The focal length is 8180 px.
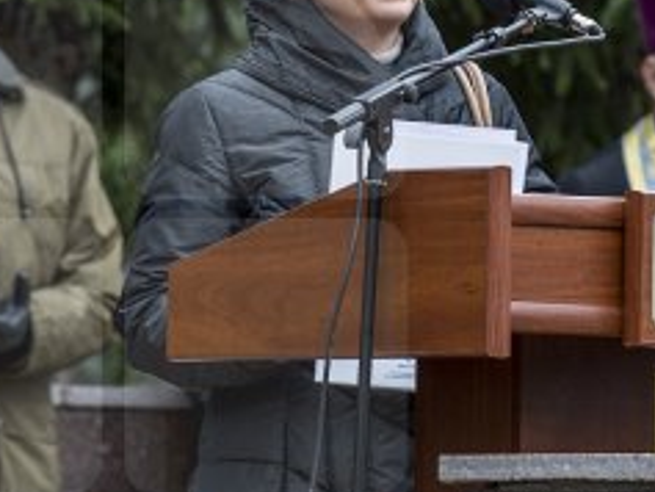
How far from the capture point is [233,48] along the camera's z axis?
18983 mm

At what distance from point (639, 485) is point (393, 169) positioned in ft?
2.02

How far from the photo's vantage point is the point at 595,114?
2514 centimetres

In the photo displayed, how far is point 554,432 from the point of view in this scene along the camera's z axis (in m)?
12.9

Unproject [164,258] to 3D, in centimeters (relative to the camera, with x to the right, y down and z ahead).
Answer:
(-27, 2, 1341)

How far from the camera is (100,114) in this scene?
1959 cm

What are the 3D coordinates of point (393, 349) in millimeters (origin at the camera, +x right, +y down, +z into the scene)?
(100, 157, 12359)

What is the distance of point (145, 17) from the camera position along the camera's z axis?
2027 cm

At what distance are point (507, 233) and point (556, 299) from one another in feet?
0.95

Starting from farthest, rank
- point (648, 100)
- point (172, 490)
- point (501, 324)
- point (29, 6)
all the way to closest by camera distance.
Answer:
point (648, 100)
point (29, 6)
point (172, 490)
point (501, 324)

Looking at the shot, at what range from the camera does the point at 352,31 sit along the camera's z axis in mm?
13723

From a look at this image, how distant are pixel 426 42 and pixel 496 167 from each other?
5.66 ft

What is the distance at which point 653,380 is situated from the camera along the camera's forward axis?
13215 millimetres

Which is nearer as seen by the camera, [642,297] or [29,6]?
[642,297]

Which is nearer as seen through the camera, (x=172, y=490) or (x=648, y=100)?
(x=172, y=490)

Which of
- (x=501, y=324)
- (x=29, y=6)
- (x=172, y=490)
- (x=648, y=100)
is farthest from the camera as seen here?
(x=648, y=100)

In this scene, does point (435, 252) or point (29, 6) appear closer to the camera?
point (435, 252)

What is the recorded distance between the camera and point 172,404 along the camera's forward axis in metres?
16.1

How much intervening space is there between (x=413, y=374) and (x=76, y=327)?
209 inches

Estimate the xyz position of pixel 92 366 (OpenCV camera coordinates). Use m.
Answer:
(-0.55, 0.28, 19.21)

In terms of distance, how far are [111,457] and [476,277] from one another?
279 inches

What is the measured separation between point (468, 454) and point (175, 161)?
0.96 metres

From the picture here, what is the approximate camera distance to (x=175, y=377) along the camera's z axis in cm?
1340
